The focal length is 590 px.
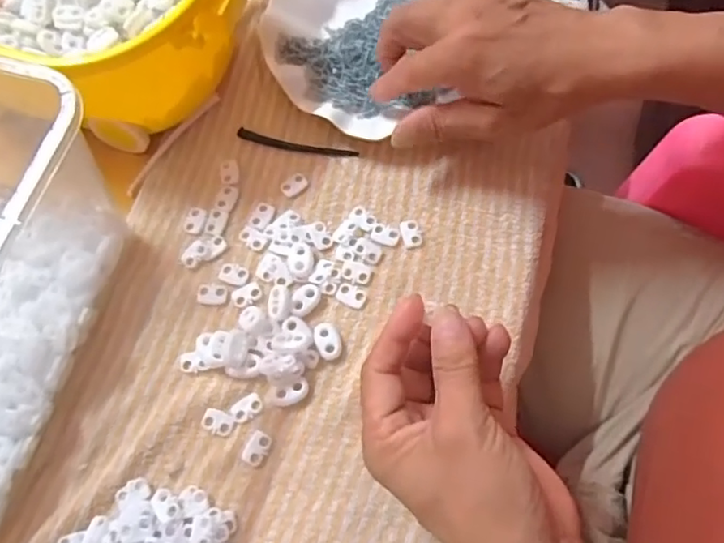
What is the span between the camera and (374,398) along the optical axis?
29.4cm

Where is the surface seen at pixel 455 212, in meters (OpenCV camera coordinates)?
(0.062, -0.039, 0.390)

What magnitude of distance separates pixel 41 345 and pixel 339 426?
0.17 metres

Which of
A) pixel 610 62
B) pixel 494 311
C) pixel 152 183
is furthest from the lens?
pixel 152 183

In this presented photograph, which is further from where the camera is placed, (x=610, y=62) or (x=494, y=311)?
(x=494, y=311)

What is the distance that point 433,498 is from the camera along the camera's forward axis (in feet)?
0.86

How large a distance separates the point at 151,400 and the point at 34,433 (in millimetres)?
61

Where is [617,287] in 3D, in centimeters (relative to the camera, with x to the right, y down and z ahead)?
(18.6, 1.1, 43.1)

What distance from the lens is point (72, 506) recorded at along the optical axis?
13.27 inches

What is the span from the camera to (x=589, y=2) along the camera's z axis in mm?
457

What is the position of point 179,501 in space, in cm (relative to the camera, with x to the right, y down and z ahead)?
(-10.0, 12.6, 33.5)

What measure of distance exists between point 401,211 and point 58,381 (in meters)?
0.23

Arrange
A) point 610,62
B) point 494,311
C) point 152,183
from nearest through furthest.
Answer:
point 610,62
point 494,311
point 152,183

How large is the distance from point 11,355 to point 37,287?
41 millimetres

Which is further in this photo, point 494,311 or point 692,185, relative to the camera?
point 692,185

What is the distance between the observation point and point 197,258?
1.264 ft

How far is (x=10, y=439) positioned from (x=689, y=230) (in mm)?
481

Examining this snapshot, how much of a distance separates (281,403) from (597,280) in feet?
0.80

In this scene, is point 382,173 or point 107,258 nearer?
point 107,258

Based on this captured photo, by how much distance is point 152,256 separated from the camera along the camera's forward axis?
38.8 centimetres

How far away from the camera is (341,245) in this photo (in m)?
0.38

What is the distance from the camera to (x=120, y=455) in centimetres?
34.6

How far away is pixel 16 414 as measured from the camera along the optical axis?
1.085ft
